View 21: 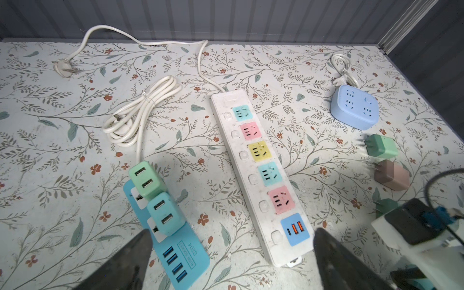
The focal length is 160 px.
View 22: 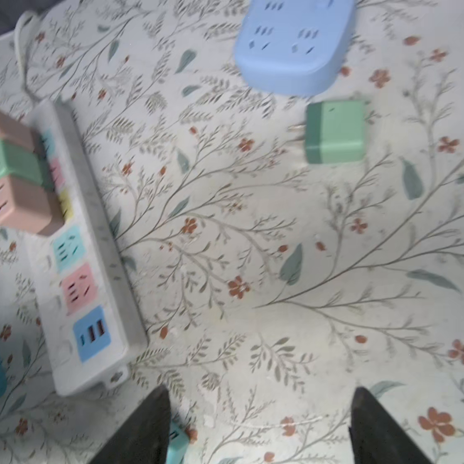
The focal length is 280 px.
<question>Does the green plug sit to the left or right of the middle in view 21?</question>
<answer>right</answer>
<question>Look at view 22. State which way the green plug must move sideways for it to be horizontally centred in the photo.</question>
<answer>left</answer>
